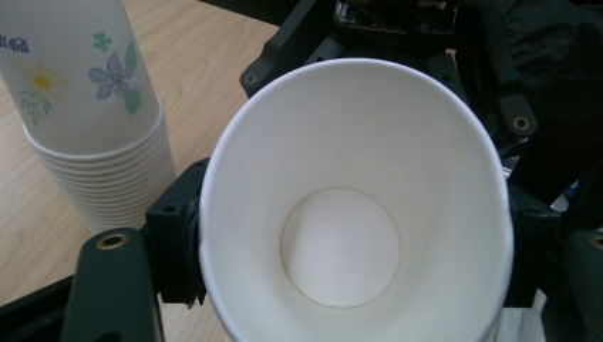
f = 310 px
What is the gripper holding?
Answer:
A white paper cup
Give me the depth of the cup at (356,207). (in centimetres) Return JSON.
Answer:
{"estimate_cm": 11.7}
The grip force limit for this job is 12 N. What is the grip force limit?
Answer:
12 N
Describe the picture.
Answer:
A black gripper holds an empty white paper cup, seen from above, with a stack of flower-patterned paper cups to the left on a wood-grain table.
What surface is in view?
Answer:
There is a light wood-grain tabletop.
